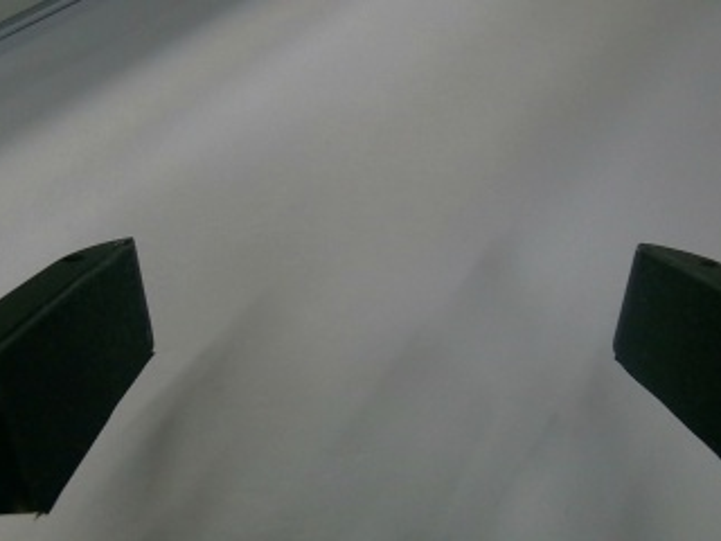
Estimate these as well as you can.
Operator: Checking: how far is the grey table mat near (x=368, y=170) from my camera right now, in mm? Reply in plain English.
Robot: Relative to the camera, the grey table mat near (x=368, y=170) sits at a depth of 150 millimetres.
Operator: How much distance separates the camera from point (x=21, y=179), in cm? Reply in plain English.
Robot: Relative to the camera, point (x=21, y=179) sits at a depth of 13.6 centimetres.
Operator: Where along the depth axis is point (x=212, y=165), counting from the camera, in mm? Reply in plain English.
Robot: The estimated depth of point (x=212, y=165) from the camera is 145 millimetres.
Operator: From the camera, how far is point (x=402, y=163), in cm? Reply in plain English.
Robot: Point (x=402, y=163) has a depth from the camera of 15.2 centimetres.
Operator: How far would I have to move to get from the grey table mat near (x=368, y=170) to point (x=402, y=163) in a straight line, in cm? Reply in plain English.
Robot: distance from the grey table mat near (x=368, y=170) to point (x=402, y=163) is roughly 1.1 centimetres
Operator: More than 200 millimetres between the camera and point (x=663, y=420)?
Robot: no
